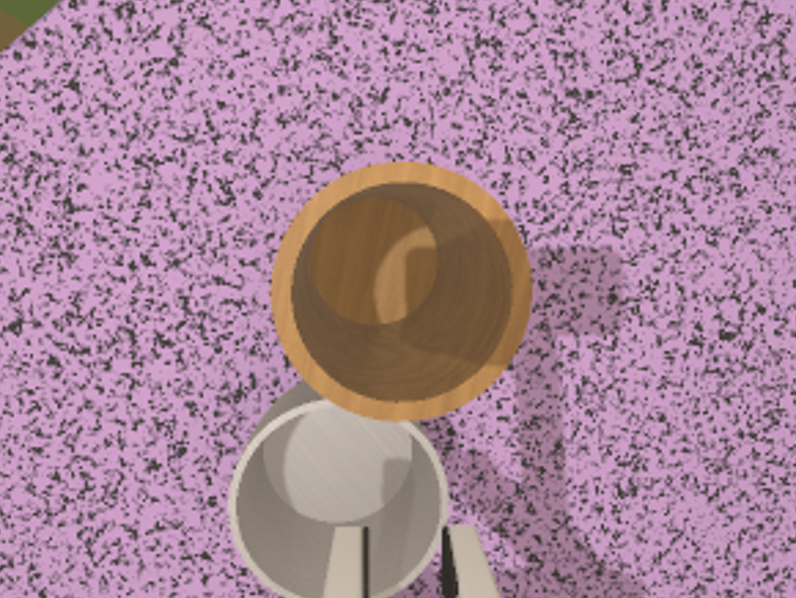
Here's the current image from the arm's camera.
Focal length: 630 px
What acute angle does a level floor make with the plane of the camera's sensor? 10 deg
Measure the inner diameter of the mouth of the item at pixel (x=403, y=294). 4.4 centimetres
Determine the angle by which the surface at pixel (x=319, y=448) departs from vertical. 90 deg
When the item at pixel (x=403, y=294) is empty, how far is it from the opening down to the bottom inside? 8.4 centimetres
